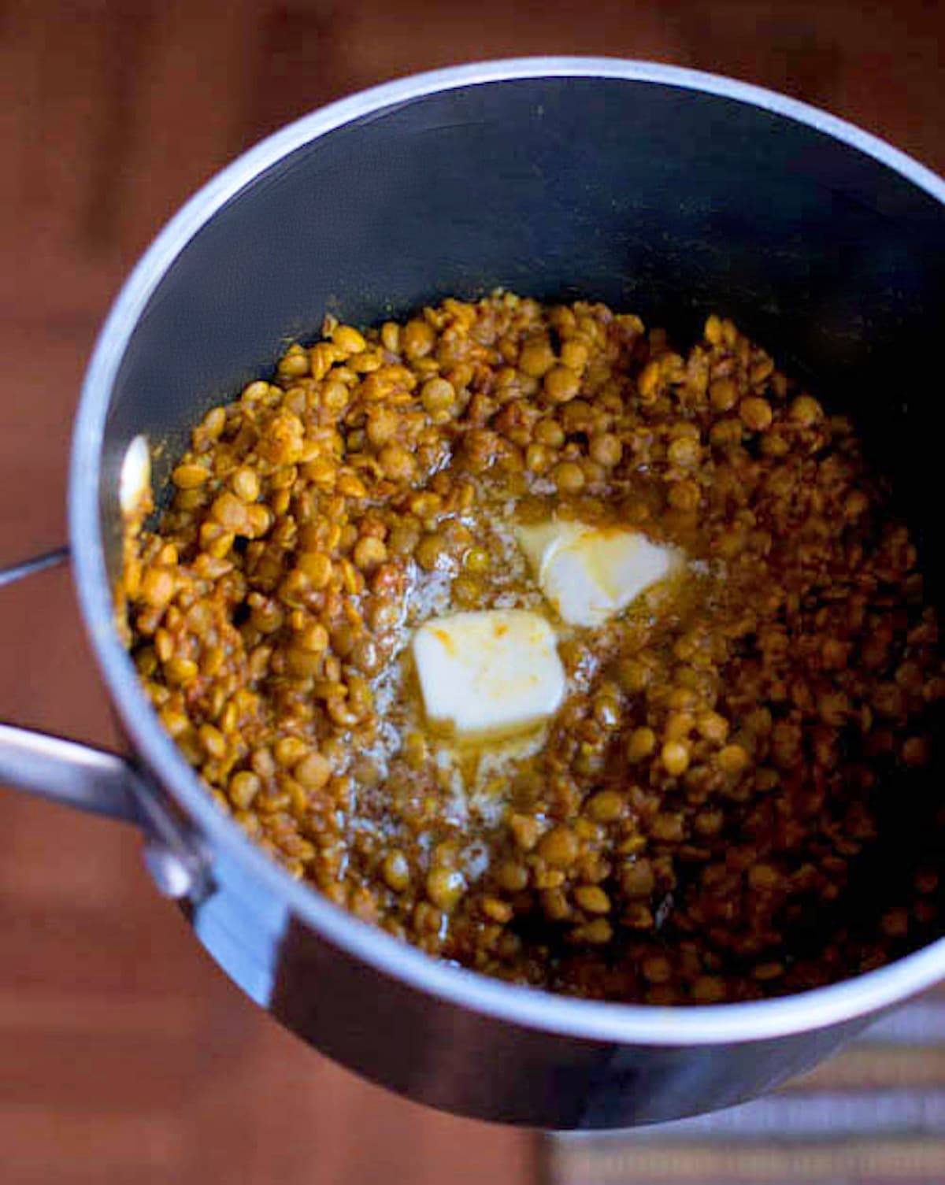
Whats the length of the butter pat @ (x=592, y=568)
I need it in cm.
2.6
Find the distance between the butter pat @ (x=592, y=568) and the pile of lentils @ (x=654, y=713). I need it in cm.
3.1
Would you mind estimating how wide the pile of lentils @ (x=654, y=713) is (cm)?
15.4
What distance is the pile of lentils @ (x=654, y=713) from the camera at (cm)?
41.1
